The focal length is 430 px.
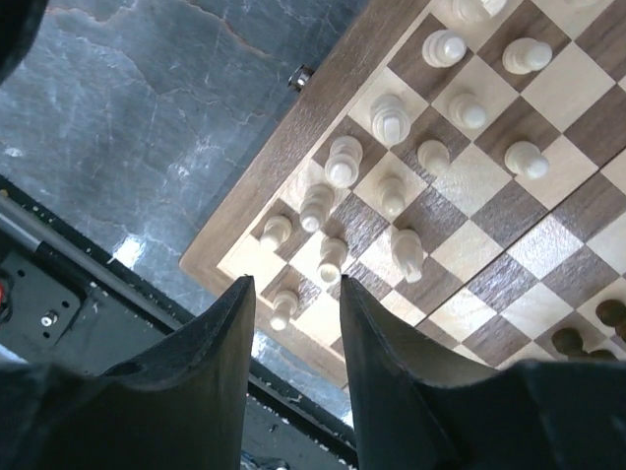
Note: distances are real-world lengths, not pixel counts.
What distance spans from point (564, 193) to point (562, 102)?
47 millimetres

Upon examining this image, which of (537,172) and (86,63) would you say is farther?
(86,63)

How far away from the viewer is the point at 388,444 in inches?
2.73

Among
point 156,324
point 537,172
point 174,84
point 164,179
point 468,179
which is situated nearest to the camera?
point 537,172

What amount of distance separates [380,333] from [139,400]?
0.193ft

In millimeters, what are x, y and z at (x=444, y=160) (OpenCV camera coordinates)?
(67, -38, 218)

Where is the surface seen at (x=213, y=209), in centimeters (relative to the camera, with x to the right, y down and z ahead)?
(-6.8, -1.7, 28.5)

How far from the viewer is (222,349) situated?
0.086m

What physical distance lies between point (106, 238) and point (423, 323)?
229 millimetres

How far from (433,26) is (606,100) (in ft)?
0.300

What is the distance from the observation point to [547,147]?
0.219 metres

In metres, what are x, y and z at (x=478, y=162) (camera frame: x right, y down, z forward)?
(0.087, -0.038, 0.226)

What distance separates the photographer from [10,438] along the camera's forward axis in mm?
30

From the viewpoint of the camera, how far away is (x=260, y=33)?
238 millimetres

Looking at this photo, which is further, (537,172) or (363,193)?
(363,193)

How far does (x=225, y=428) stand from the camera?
0.087 meters

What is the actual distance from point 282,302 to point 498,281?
0.425ft

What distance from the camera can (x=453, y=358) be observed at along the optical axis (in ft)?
0.261

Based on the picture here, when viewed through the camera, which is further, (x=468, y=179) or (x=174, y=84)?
(x=174, y=84)

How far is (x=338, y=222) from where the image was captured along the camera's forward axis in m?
0.250

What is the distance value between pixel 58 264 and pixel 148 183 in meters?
0.108

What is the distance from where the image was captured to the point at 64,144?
28.0cm

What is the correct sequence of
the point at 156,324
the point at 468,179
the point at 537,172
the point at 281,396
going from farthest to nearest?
1. the point at 281,396
2. the point at 156,324
3. the point at 468,179
4. the point at 537,172
